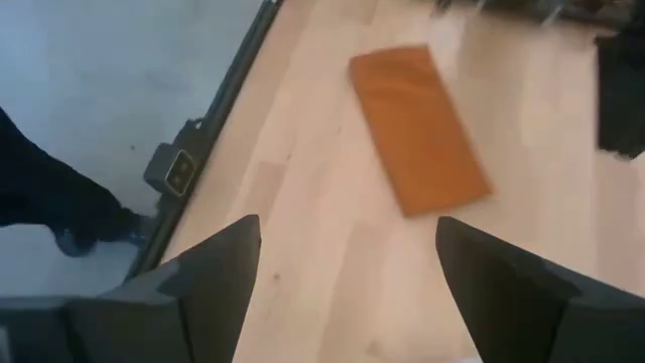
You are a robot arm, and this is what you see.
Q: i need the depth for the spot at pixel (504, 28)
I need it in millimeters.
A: 499 millimeters
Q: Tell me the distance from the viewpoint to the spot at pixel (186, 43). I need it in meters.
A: 1.647 meters
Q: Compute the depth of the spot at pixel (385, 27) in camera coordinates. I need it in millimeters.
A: 492 millimeters
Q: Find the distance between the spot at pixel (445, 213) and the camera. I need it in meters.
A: 0.385 meters
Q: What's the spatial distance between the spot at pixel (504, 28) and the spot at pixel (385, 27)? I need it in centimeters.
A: 18.4 centimeters
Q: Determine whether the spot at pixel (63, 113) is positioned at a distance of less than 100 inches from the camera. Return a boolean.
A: true
